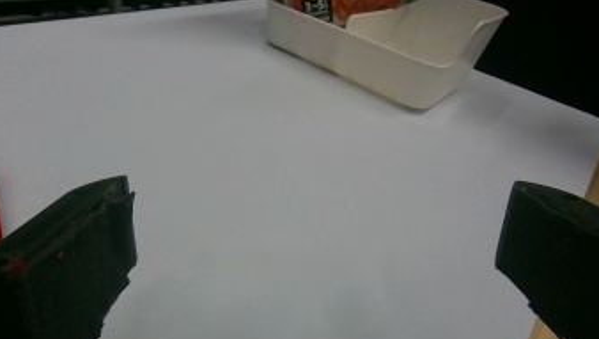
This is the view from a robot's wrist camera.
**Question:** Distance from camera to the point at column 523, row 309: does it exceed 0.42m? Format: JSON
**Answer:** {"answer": false}

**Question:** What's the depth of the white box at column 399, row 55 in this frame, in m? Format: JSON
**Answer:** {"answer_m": 0.367}

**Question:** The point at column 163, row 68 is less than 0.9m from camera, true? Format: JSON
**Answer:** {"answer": true}

